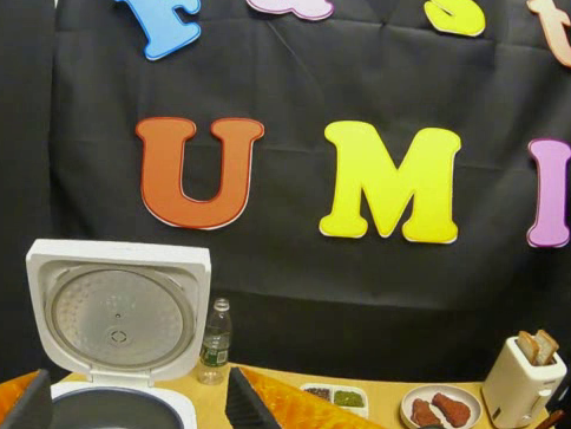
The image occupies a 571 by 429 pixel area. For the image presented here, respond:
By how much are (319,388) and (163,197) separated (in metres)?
0.598

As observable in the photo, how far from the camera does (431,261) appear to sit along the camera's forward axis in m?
0.836

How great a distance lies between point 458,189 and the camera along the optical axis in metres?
0.824

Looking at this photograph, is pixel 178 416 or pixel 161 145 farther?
pixel 161 145

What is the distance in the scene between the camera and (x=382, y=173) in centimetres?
83.0

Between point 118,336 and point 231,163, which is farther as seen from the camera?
point 231,163

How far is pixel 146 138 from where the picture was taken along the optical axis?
836 mm

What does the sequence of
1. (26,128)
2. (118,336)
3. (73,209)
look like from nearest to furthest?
(118,336), (26,128), (73,209)

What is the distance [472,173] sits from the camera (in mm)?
819

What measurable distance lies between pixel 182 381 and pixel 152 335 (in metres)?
0.329

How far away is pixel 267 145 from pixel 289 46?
0.915ft

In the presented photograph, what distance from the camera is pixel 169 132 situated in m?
0.835

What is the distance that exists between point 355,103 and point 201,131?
1.212ft

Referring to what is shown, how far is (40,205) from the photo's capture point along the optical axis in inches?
31.09

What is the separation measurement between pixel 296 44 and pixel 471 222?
61.8cm

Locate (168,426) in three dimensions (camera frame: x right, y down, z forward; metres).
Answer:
(-0.128, 0.321, 0.410)

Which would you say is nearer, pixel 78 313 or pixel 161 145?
pixel 78 313

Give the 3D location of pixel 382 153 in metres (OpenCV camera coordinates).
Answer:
(0.228, -0.150, 0.828)

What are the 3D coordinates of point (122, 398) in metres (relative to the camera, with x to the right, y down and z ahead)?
(-0.202, 0.294, 0.427)

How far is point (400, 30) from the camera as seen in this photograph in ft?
2.623

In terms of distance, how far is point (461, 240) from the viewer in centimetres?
83.3

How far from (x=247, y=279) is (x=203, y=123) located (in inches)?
16.52

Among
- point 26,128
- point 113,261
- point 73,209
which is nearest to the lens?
point 113,261
